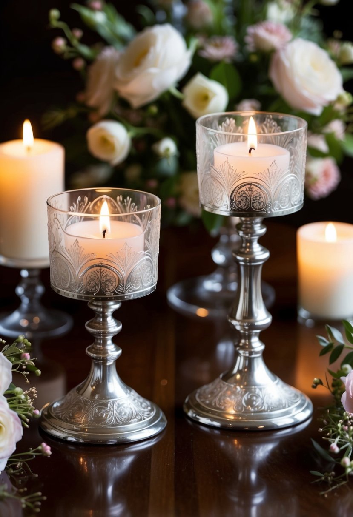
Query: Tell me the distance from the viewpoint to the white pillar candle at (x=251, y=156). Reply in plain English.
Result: The white pillar candle at (x=251, y=156) appears at a camera distance of 885 mm.
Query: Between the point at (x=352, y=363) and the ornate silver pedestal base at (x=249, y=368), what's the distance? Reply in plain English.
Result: distance from the point at (x=352, y=363) to the ornate silver pedestal base at (x=249, y=368) is roughly 76 mm
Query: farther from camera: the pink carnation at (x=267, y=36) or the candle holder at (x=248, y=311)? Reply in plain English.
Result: Of the pink carnation at (x=267, y=36) and the candle holder at (x=248, y=311), the camera is farther from the pink carnation.
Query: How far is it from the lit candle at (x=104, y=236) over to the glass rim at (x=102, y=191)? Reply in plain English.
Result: Between the lit candle at (x=104, y=236) and the glass rim at (x=102, y=191), the distance is 70 mm.
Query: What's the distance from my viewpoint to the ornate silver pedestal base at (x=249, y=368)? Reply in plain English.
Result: The scene depth at the ornate silver pedestal base at (x=249, y=368) is 918 mm.
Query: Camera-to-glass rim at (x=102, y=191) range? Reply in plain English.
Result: Along the camera's viewing axis, the glass rim at (x=102, y=191) is 912 mm out.
